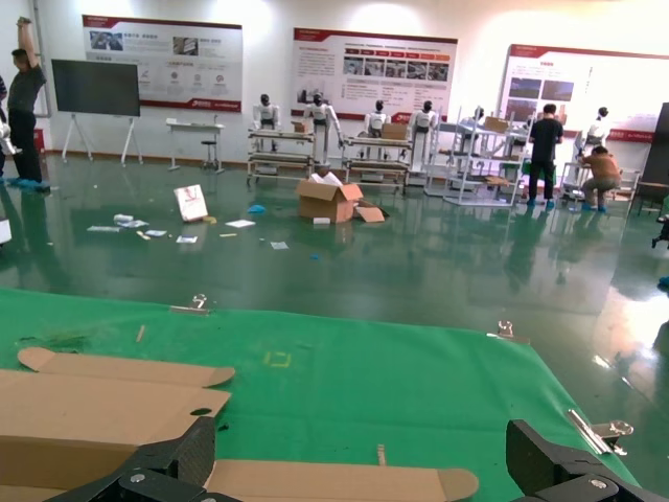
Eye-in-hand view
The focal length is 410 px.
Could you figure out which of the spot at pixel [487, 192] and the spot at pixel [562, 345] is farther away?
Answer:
The spot at pixel [487, 192].
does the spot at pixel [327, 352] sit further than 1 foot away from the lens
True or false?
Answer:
True.
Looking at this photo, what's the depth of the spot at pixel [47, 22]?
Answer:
Around 16.1 feet.
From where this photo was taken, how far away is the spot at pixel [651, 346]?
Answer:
Around 6.4 feet.
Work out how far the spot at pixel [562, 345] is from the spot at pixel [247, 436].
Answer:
Around 6.2 feet.
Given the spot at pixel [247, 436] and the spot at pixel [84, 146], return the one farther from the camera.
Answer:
The spot at pixel [84, 146].
